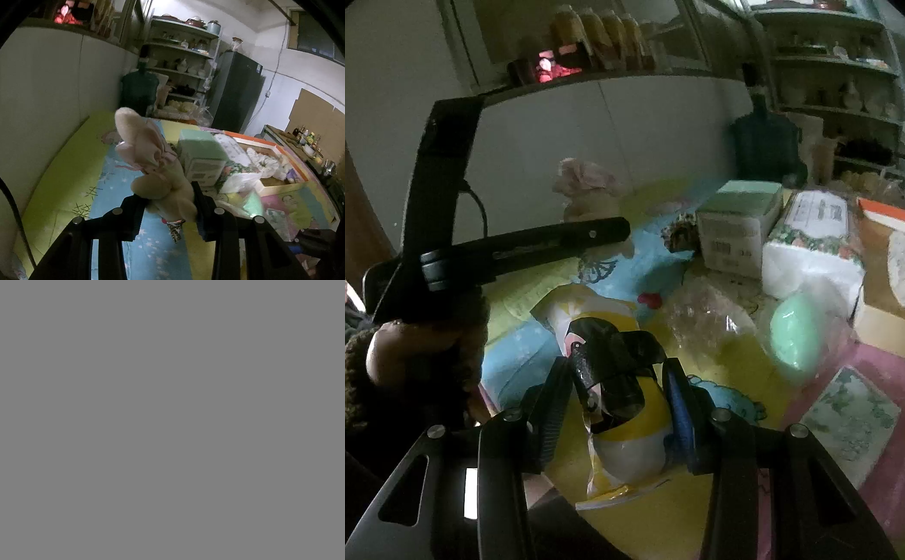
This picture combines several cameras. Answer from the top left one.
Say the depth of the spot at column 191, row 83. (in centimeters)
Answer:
210.8 cm, roughly.
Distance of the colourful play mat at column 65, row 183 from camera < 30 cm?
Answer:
Yes
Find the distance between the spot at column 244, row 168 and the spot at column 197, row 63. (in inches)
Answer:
approx 84.7 in
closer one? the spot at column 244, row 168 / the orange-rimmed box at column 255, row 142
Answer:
Going with the spot at column 244, row 168.
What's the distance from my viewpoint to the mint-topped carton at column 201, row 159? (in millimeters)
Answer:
I'd say 200 mm.
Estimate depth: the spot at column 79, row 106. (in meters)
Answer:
That's 0.323 m.
